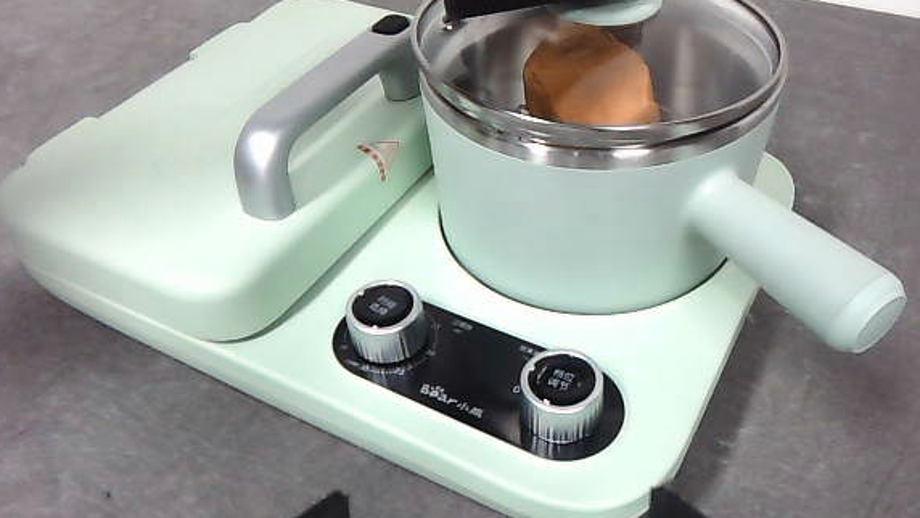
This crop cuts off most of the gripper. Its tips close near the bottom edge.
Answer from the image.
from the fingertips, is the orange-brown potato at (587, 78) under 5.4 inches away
Nope
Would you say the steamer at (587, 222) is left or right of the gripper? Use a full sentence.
To line up with the steamer at (587, 222), the gripper must shift right.
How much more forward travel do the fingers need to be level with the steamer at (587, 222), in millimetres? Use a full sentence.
Only counting the approach direction, the steamer at (587, 222) is forward of the fingertip plane by 183 millimetres.
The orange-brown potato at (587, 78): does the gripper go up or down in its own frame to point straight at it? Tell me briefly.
The gripper should go up.
